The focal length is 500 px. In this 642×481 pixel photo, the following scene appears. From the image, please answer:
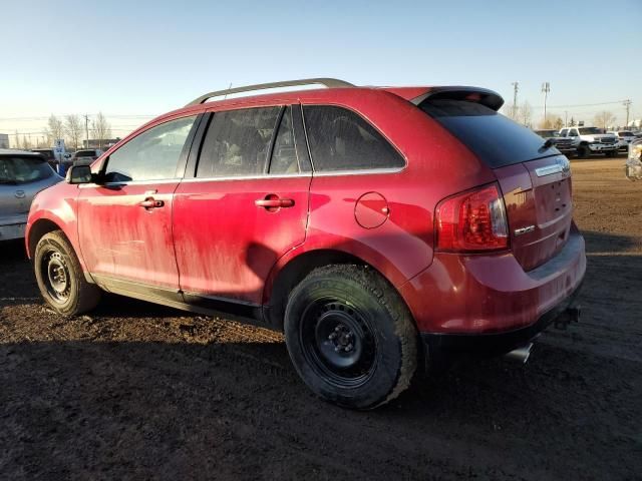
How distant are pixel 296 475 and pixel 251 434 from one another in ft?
1.41

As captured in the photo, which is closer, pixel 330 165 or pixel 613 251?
pixel 330 165

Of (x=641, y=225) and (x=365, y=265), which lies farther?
(x=641, y=225)

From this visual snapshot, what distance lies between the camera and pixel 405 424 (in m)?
2.77

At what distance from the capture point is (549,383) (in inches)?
124

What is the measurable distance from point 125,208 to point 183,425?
1.85m

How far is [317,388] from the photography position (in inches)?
118

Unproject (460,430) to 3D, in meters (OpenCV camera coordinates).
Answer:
(0.76, 1.03, 2.69)

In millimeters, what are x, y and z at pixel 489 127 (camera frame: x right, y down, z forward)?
(988, -663, 2920)

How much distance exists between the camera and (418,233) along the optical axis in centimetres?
249

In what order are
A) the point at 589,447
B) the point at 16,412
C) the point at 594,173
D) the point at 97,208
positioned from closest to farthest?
the point at 589,447, the point at 16,412, the point at 97,208, the point at 594,173

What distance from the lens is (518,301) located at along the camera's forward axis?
2428mm

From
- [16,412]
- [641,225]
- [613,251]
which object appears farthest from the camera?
[641,225]

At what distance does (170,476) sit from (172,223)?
1.77m

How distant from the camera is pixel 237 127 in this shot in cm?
347

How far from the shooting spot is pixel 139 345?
396 cm

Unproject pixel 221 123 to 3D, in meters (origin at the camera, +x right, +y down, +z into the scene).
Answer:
(-0.72, -0.84, 3.57)

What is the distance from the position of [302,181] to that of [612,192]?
1258cm

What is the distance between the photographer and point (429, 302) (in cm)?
249

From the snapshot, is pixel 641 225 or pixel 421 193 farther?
pixel 641 225

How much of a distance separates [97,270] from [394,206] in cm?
287

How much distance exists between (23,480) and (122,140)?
2.74 metres

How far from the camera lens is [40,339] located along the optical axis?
4.14 m
